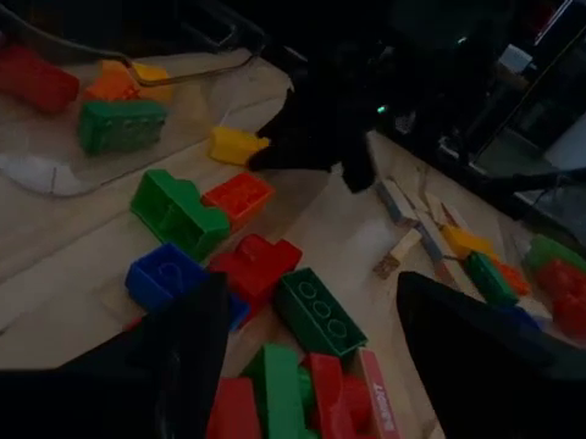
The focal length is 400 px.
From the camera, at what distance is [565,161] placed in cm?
463.0

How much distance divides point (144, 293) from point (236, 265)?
6.0 centimetres

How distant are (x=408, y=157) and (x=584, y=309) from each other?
348 mm

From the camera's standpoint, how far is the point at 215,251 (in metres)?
0.293

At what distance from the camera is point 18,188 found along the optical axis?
0.828ft

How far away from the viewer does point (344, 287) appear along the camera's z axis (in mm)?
334

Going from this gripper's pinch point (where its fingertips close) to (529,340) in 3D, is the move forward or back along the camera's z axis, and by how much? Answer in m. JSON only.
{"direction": "back", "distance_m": 0.042}

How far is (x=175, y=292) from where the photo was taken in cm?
22.2

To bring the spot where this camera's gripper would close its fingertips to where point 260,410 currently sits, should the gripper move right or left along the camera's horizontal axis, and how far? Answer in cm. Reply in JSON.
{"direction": "left", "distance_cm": 2.2}

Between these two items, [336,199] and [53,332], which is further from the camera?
[336,199]

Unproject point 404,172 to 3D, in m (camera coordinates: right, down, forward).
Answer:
(0.177, -0.075, 0.634)

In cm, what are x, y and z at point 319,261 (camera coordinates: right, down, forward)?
(2.3, 3.7, 34.6)

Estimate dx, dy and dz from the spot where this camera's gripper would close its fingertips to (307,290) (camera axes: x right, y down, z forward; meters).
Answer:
(0.003, 0.029, 0.162)

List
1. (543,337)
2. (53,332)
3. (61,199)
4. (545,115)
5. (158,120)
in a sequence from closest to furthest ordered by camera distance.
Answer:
(543,337) < (53,332) < (61,199) < (158,120) < (545,115)

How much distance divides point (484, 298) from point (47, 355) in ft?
1.261

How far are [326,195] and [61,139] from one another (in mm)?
265

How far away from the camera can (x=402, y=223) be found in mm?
473

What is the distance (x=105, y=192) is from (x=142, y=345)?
25.5 centimetres

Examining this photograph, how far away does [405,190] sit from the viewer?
0.544m

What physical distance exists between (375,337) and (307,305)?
0.077m

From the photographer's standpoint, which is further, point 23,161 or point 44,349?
point 23,161

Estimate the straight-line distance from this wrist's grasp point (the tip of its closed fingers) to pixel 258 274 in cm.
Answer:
15.2

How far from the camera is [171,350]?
0.064 metres

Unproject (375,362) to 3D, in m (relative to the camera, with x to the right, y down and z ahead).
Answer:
(0.051, 0.089, 0.244)

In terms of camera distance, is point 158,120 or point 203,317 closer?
point 203,317

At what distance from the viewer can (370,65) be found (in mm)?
345

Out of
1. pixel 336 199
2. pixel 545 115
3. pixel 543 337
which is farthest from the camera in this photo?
pixel 545 115
